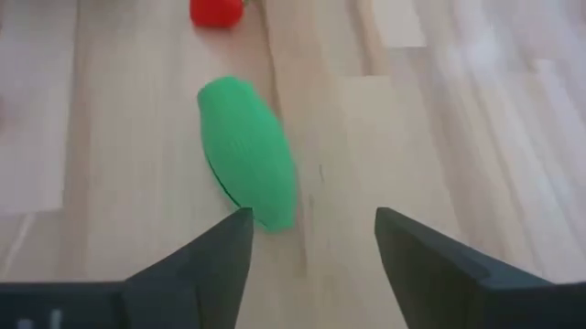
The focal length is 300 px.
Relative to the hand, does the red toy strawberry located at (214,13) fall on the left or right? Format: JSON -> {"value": "left"}
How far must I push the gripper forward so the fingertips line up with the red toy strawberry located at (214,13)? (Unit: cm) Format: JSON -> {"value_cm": 14.0}
